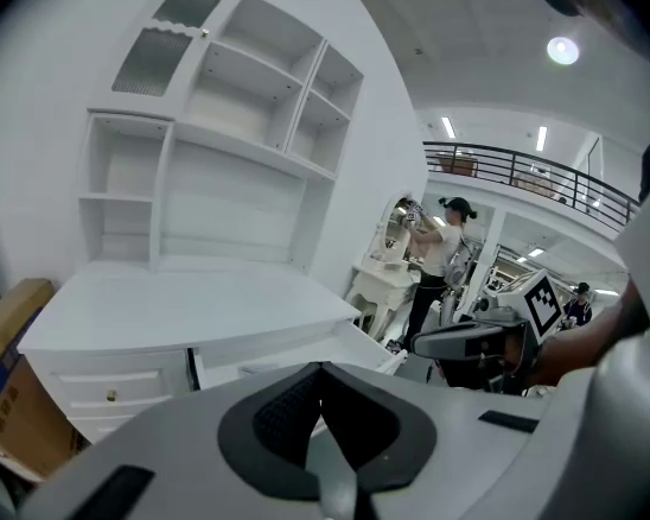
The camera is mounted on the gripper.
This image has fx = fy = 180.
Prompt: Say how far the spot at (250, 283) is from the spot at (354, 167). [mm]
Response: Approx. 1067 millimetres

Prompt: Say how far the spot at (339, 138) is from the spot at (163, 363). [mm]
Response: Approx. 1100 millimetres

Prompt: Say how far the spot at (210, 327) is from the spot at (403, 319). [mm]
Response: Approx. 2336 millimetres

Prompt: Which is the more faraway one, the spot at (163, 363) or the spot at (403, 319)?
Response: The spot at (403, 319)

Prompt: Next: the spot at (354, 167) or the spot at (239, 279), which is closer to the camera?
Response: The spot at (239, 279)

Prompt: Does the spot at (339, 138) lie beyond 530 millimetres of the camera?
Response: Yes

Prompt: What depth would a depth sensor at the camera report for the spot at (210, 327) (mm)?
Response: Approx. 362 millimetres

